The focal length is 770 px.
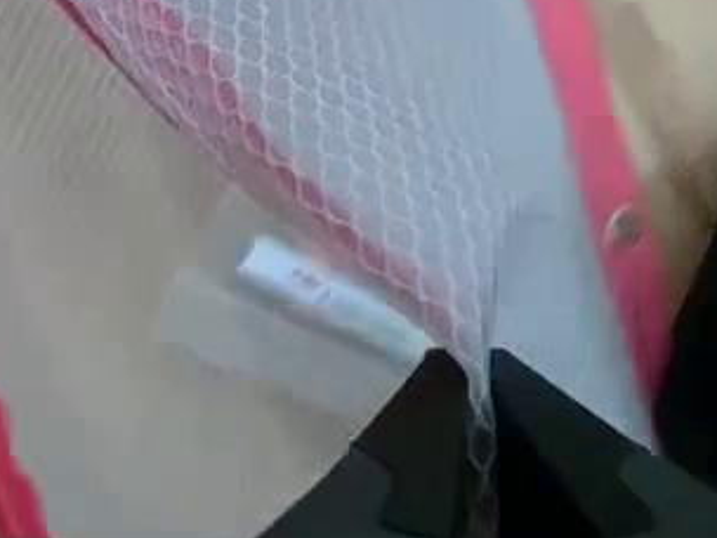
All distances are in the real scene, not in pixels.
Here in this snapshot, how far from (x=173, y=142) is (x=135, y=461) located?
0.093 metres

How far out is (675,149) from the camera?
0.287 meters

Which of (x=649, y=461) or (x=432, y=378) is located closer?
(x=649, y=461)

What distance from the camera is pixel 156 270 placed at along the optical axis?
224 mm

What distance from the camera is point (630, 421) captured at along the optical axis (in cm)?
24.1

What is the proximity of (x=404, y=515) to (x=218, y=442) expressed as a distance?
165mm

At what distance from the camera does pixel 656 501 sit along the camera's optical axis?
2.47 inches

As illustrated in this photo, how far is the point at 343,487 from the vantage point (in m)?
0.066

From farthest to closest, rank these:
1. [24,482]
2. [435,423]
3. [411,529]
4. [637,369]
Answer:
[637,369]
[24,482]
[435,423]
[411,529]

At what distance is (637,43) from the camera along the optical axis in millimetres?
293

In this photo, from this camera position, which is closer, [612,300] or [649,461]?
[649,461]

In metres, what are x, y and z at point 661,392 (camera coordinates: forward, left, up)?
(0.250, -0.101, -0.041)

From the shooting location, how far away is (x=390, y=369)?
9.11 inches

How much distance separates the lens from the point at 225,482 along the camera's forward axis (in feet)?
0.710

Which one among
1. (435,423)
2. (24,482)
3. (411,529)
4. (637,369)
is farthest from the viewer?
(637,369)

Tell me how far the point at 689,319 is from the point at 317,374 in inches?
4.93

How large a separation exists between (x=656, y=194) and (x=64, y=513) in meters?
0.223

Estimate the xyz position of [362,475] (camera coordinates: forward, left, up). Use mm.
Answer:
(69, 0, -18)

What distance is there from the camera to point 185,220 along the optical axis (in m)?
0.229

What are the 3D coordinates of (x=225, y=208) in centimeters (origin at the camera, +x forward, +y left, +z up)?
(23.1, 4.0, 1.8)

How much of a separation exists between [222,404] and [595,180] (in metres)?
0.150

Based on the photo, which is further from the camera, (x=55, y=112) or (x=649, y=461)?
(x=55, y=112)

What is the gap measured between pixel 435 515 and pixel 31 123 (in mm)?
199
